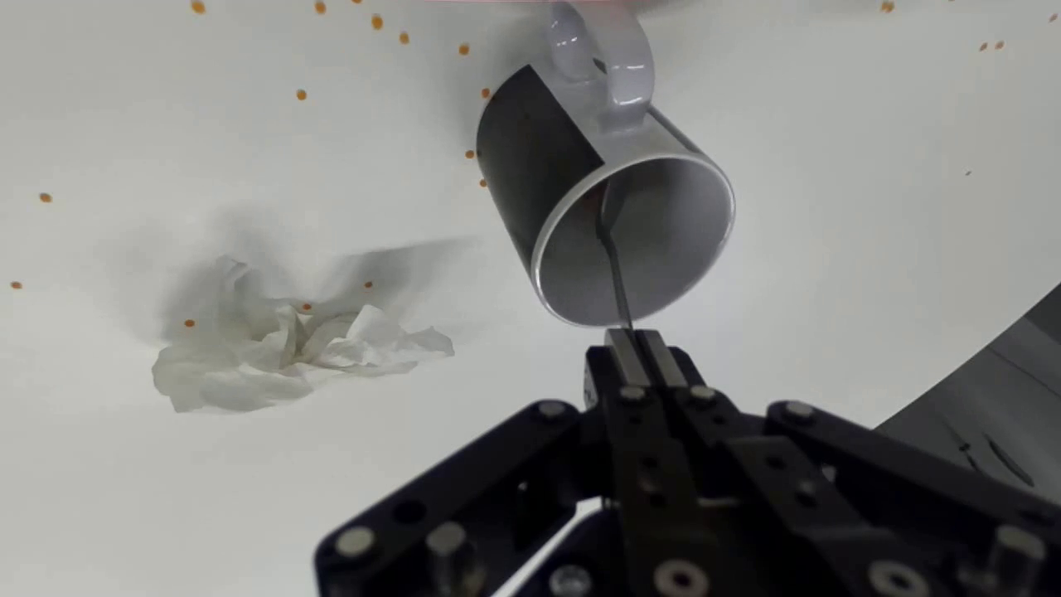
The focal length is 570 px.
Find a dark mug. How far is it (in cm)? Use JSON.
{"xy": [576, 139], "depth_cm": 21.2}
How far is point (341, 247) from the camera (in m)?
0.302
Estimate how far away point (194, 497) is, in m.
0.408
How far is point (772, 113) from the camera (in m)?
0.330
